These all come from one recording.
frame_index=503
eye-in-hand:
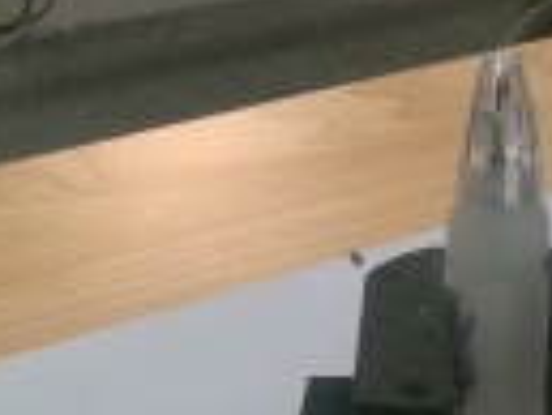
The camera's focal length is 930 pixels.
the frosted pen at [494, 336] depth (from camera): 98 mm.
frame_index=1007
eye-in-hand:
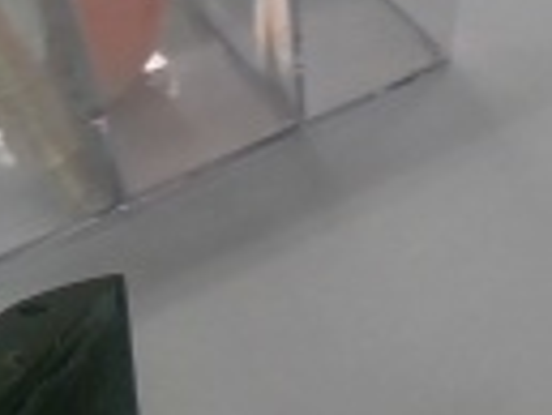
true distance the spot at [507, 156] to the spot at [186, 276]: 72 mm.
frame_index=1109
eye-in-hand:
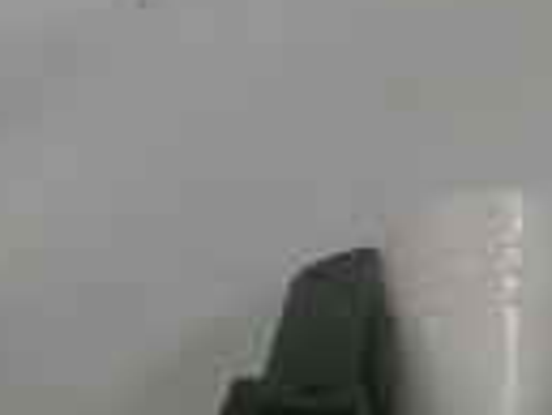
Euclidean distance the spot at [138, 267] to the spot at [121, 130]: 24 mm.
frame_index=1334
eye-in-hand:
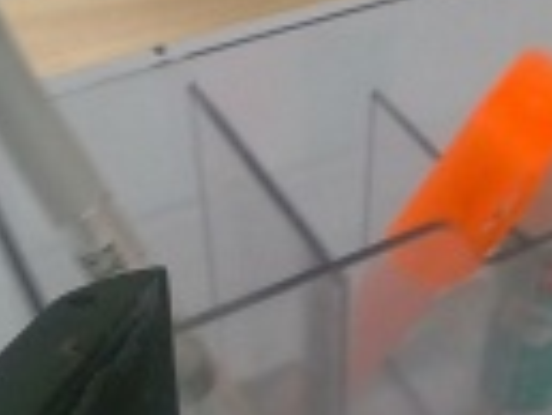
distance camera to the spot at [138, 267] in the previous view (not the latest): 128 mm.
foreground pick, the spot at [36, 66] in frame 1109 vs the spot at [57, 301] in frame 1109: The spot at [57, 301] in frame 1109.
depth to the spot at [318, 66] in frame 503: 1470 mm.
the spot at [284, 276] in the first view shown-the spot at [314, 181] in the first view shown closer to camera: The spot at [284, 276] in the first view shown.
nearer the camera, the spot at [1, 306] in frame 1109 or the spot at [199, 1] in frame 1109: The spot at [1, 306] in frame 1109.
